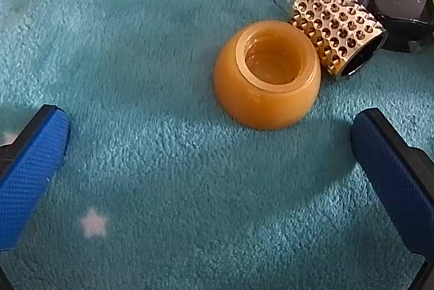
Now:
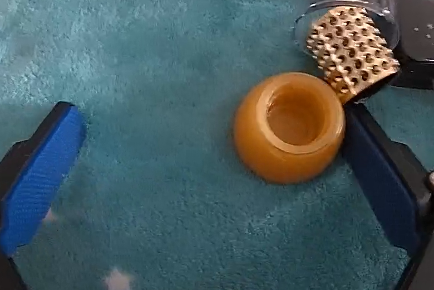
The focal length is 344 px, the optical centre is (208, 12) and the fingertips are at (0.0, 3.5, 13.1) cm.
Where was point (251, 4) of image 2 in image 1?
out of view
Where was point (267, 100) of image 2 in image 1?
[245, 44]
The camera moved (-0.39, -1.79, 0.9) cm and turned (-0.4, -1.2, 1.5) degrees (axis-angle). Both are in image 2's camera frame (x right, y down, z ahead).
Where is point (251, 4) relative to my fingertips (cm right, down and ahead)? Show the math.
In image 1: out of view, so can't triangulate
Estimated depth ~ 14.4 cm
Right of the camera = (x - centre x) * depth / focal length = (251 - 208) * 14.4 / 344 = 1.8 cm
Down from the camera = (y - centre y) * depth / focal length = (4 - 12) * 14.4 / 344 = -0.3 cm
From the fingertips = (right, down, depth) - fingertips = (1.8, -0.3, 14.4) - (0.0, 3.5, 13.1) = (1.8, -3.8, 1.3) cm
Would closing now pinch that exact spot? no
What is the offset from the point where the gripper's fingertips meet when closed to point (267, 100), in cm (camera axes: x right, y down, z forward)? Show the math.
In image 1: (245, 44)
Lens distortion: small
Corrected for the turn = (245, 44) rotated by (0.4, 1.2, -1.5) degrees = (253, 41)
Shift in y = 41 - 100 = -59 px
Pixels from centre = 41 - 12 = 29 px
Depth = (focal length * move down - pixels from centre * move ahead) / shift = (344 * (-1.79) - 29 * 0.9) / (-59) = (-615.76 - 26.1) / (-59) = -641.86 / (-59) = 10.9 cm
Right of the camera = (x - centre x) * depth / focal length = (267 - 208) * 10.9 / 344 = 1.9 cm
Down from the camera = (y - centre y) * depth / focal length = (100 - 12) * 10.9 / 344 = 2.8 cm
From the fingertips = (right, down, depth) - fingertips = (1.9, 2.8, 10.9) - (0.0, 3.5, 13.1) = (1.9, -0.7, -2.2) cm
Would closing now pinch that exact spot? maybe
